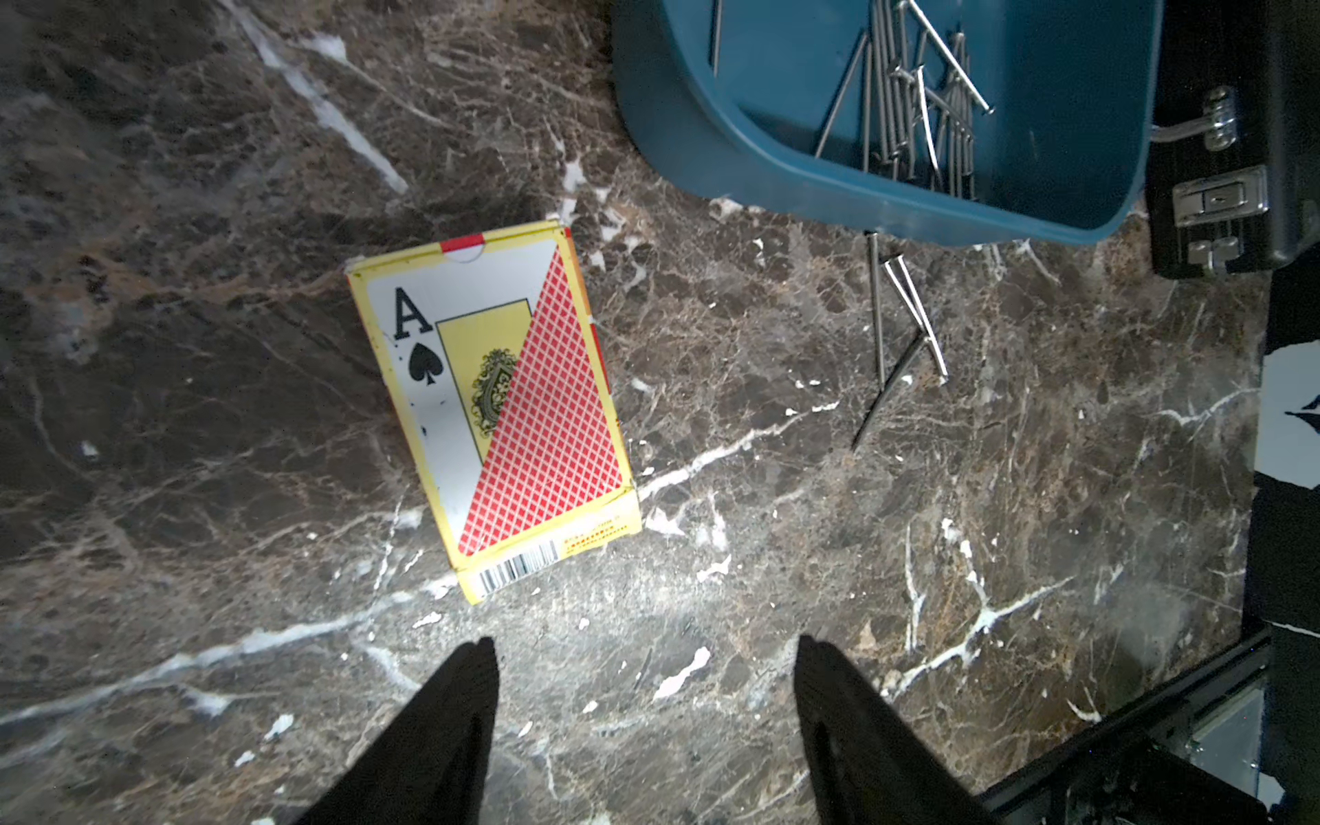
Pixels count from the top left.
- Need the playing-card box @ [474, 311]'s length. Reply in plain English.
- The maximum extent of the playing-card box @ [474, 311] is roughly 10.2 centimetres.
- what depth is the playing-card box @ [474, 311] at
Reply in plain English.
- The distance between the lens and the playing-card box @ [474, 311] is 14.3 centimetres.
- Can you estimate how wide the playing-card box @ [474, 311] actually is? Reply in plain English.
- To grasp the playing-card box @ [474, 311], the gripper must open about 6.4 centimetres.
